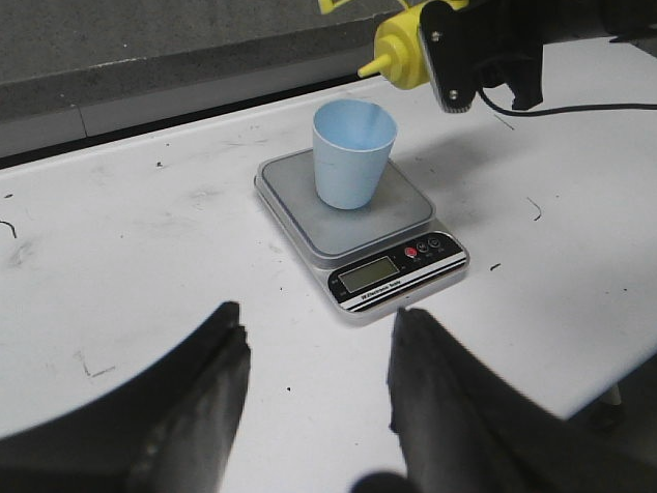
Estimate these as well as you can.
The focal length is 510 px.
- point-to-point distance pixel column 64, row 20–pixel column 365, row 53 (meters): 0.37
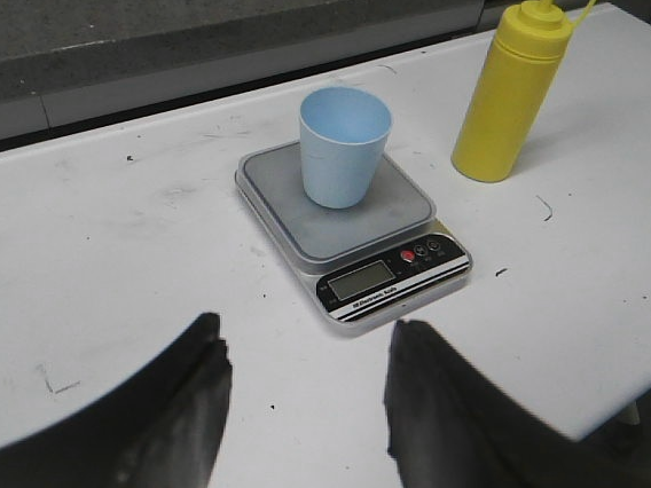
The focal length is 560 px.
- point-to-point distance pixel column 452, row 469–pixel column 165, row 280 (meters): 0.41
